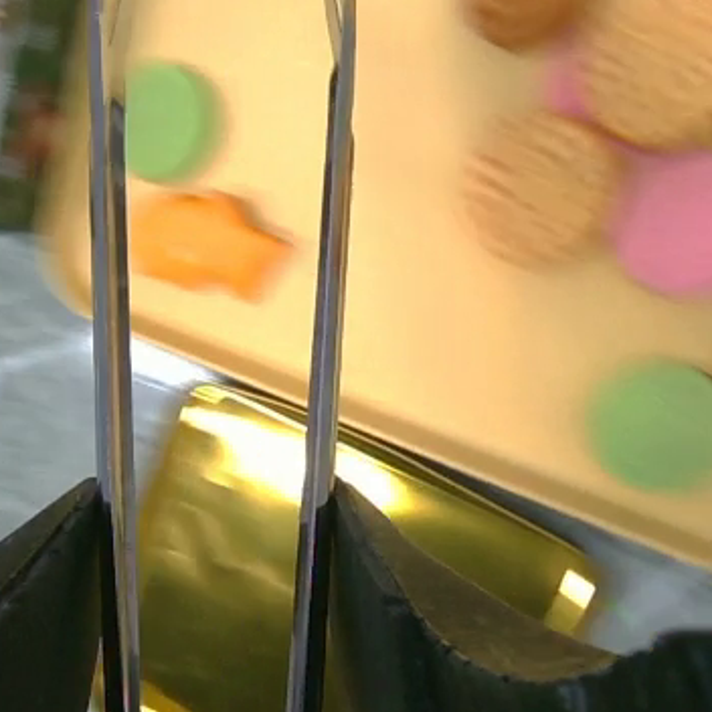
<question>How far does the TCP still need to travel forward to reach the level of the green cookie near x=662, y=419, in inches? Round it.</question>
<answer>Roughly 3in ahead of the tips.</answer>
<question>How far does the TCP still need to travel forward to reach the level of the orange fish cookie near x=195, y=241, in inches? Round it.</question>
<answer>Roughly 6in ahead of the tips.</answer>
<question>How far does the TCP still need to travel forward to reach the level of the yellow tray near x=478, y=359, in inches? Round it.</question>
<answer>Roughly 4in ahead of the tips.</answer>
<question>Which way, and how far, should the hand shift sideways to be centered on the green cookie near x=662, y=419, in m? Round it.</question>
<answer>Maybe 0.14m right.</answer>
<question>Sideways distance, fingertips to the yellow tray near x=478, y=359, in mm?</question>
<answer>88mm right.</answer>
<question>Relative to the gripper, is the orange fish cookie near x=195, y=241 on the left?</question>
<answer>yes</answer>
